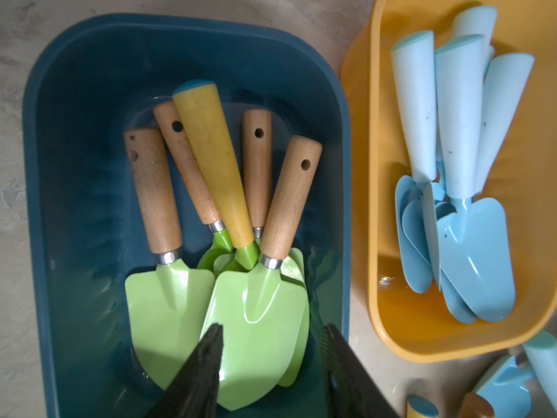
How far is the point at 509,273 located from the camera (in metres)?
0.189

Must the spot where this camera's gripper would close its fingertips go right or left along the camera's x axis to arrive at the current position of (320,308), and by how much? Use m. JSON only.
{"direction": "right", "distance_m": 0.030}

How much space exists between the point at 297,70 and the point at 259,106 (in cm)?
5.1

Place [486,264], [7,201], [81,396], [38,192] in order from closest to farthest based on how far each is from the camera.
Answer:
1. [38,192]
2. [81,396]
3. [7,201]
4. [486,264]

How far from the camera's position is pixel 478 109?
5.96 inches

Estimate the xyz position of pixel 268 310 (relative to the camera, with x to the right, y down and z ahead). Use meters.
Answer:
(-0.007, 0.068, 0.170)

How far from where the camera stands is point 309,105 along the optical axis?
154mm

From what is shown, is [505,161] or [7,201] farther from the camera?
[505,161]

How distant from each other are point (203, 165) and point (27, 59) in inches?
5.69

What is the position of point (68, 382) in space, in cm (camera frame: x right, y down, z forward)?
(-11.1, 8.6, 12.5)

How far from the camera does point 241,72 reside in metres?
0.148

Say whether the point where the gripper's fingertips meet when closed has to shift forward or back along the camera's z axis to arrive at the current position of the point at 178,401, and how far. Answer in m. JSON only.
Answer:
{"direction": "back", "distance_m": 0.036}

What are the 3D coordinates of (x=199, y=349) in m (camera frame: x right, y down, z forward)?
(-0.026, 0.043, 0.078)

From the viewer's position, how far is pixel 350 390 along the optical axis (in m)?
0.065

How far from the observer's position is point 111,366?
160 mm

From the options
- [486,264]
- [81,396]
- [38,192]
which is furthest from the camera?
[486,264]

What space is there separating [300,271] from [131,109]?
0.534ft

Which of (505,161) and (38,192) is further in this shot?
(505,161)

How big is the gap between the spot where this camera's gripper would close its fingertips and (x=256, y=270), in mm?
72

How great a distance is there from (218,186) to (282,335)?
111 mm

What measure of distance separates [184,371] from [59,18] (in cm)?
22.2

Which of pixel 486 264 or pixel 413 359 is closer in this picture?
pixel 413 359

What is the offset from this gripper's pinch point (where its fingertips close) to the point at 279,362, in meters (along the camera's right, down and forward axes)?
(0.001, 0.056, 0.077)

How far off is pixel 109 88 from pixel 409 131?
204 mm

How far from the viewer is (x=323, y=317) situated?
0.540 feet

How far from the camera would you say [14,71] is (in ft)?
0.506

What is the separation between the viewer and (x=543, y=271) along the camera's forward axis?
0.185 m
